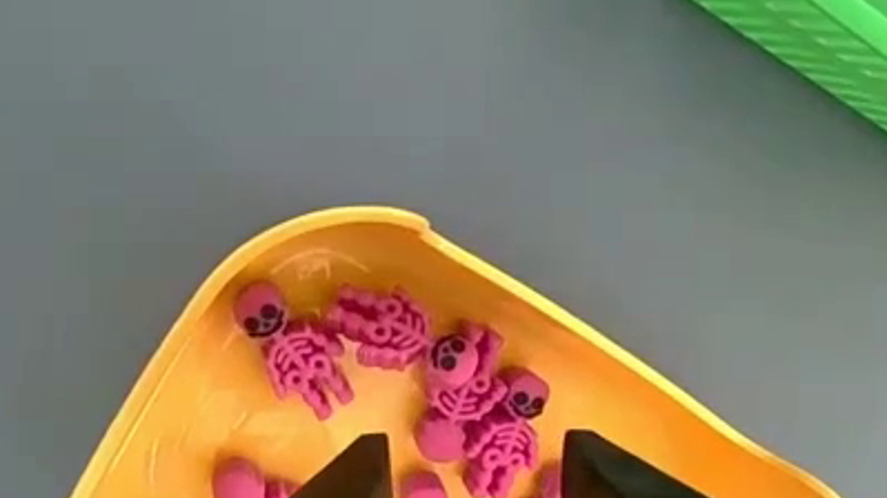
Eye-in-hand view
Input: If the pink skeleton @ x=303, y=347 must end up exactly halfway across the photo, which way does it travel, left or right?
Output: right
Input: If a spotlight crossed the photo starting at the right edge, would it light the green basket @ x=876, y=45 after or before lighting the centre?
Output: before
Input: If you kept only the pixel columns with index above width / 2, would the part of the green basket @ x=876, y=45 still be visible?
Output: yes
